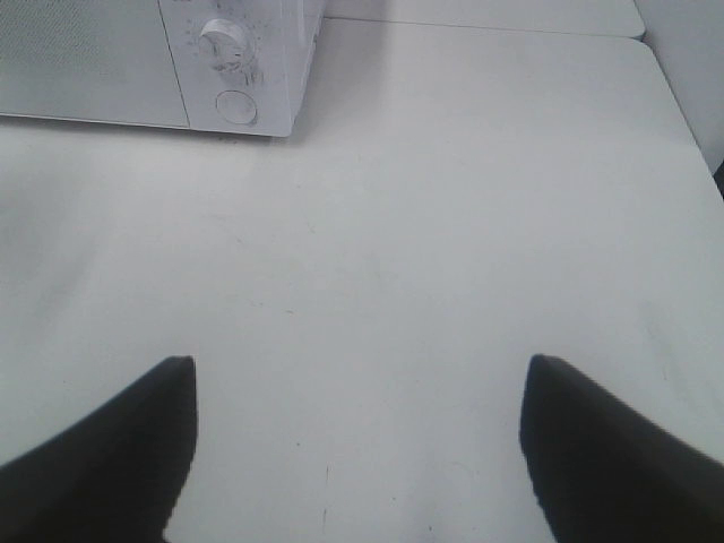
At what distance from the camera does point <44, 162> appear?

approximately 509 mm

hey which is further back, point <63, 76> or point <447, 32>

point <447, 32>

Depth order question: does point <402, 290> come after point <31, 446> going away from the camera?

yes

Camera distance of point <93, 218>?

approximately 468 mm

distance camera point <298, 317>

approximately 414 mm

